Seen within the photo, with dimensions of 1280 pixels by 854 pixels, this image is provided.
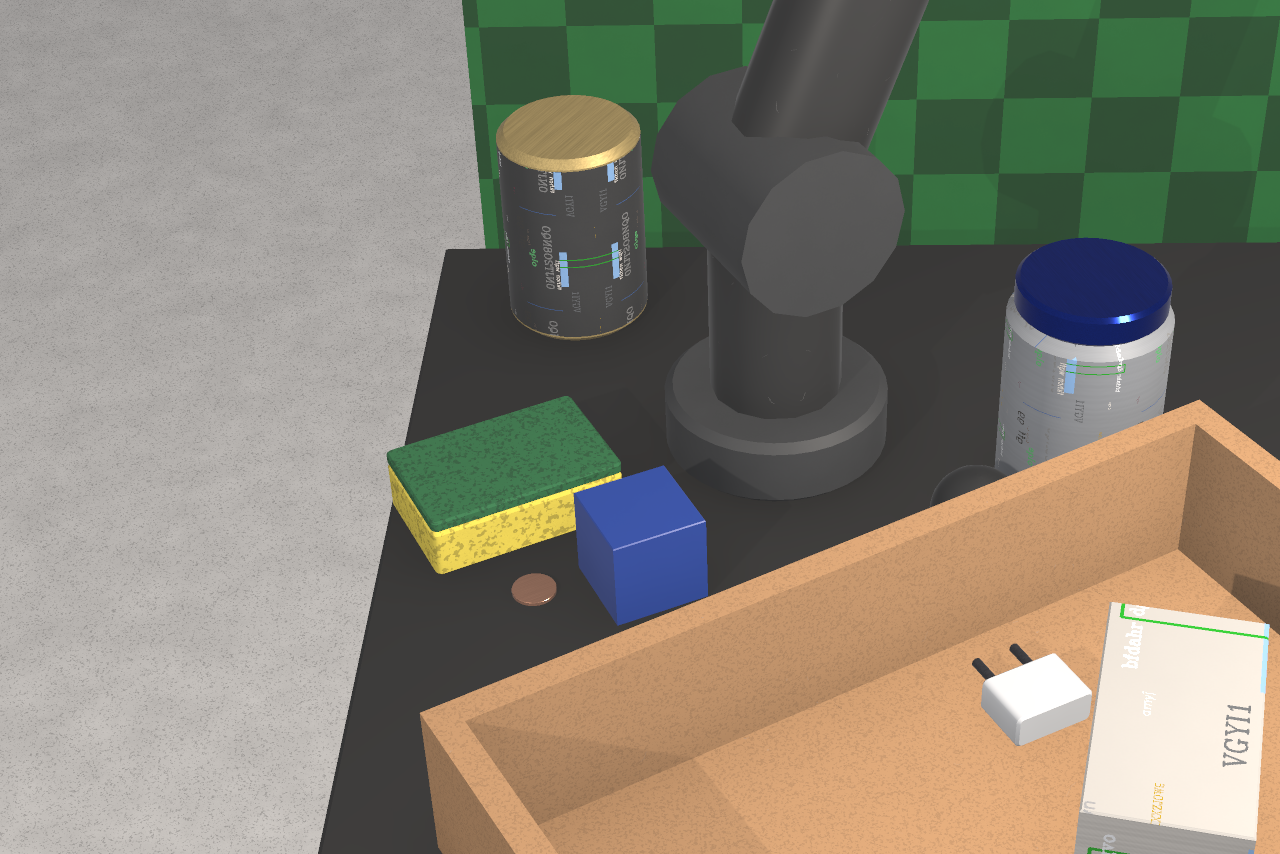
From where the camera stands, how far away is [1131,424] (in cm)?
98.8

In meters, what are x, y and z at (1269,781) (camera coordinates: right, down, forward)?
(0.255, 0.144, 0.898)

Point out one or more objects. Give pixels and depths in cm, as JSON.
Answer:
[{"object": "charger", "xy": [1033, 697], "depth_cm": 91.8}, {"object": "box", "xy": [1175, 735], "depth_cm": 81.3}]

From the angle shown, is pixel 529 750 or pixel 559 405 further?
pixel 559 405

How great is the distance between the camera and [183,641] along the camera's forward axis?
2.31 m

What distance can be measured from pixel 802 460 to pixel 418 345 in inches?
67.72

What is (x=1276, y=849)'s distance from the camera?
869 mm

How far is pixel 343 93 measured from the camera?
10.627 ft

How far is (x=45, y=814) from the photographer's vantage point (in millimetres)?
2119

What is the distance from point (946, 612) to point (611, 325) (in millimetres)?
290

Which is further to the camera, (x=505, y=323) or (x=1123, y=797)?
(x=505, y=323)

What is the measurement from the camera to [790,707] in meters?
0.94

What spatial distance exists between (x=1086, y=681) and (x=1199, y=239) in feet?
1.97

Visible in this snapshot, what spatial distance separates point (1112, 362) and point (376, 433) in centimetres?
169.6

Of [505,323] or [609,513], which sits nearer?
[609,513]

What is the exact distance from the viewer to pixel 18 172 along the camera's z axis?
3.09 meters

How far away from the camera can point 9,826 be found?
210.9 centimetres

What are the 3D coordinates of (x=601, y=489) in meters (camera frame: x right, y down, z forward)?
(-0.017, 0.028, 0.998)
